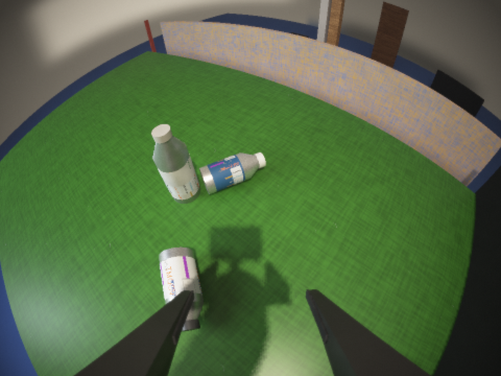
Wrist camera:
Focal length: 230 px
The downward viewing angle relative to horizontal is 54 deg.
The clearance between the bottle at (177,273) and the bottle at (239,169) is 0.115 metres.
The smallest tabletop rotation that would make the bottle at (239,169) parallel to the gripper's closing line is 25 deg.
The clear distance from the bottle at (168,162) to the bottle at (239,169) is 0.009 metres.
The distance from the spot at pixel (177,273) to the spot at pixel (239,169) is 0.211 metres.
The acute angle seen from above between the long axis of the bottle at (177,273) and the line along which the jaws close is 74 deg.
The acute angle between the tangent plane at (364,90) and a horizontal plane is 90 deg.
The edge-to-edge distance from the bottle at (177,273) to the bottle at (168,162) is 0.111 metres.
